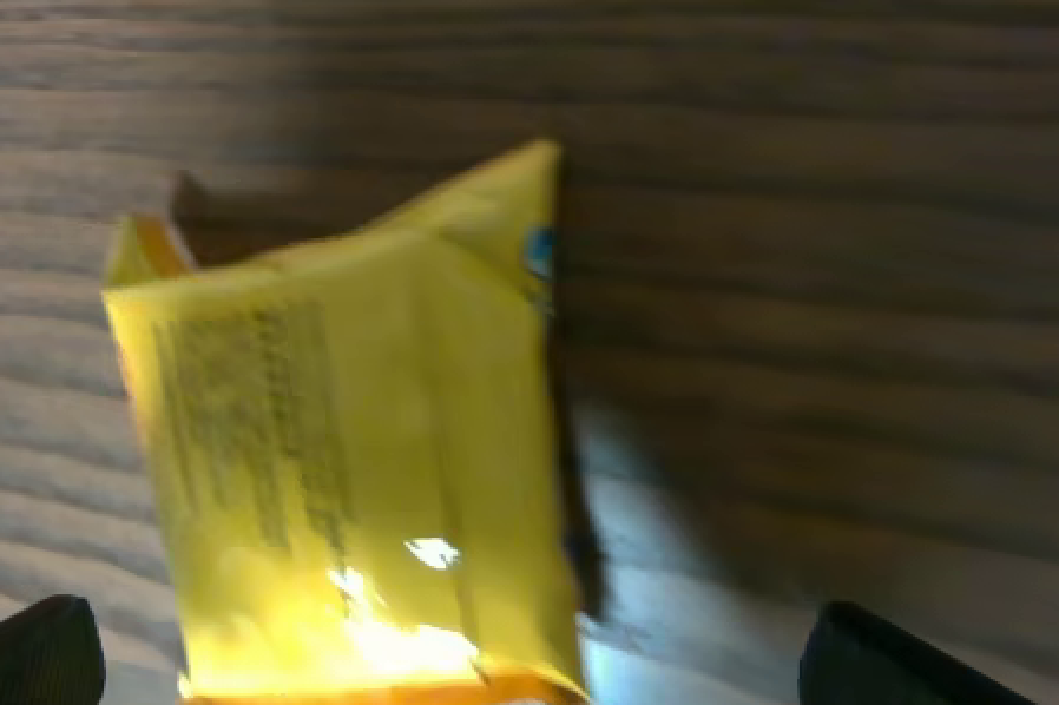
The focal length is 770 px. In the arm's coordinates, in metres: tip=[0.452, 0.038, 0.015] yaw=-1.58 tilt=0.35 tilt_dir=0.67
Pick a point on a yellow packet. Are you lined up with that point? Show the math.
Yellow packet: at (331, 359)
Where the gripper would land: (437, 635)
Gap right in the picture ≈ -0.012 m
Gap up in the picture ≈ 0.035 m
Picture right, in the arm's axes = (cos(yaw), sin(yaw)) = (cos(-1.58), sin(-1.58)) = (-0.009, -1.000)
Picture up, in the arm's axes = (-sin(yaw), cos(yaw)) = (1.000, -0.009)
Move = gap right × picture right + gap up × picture up = -0.012 × (-0.009, -1.000) + 0.035 × (1.000, -0.009) = (0.035, 0.012) m
Goal = tip + move = (0.452, 0.038) + (0.035, 0.012) = (0.487, 0.050) m
Length of the move = √(0.035² + 0.012²) = 0.037 m
Lined up (within 0.02 m)? 0.037 ≥ 0.02, so no
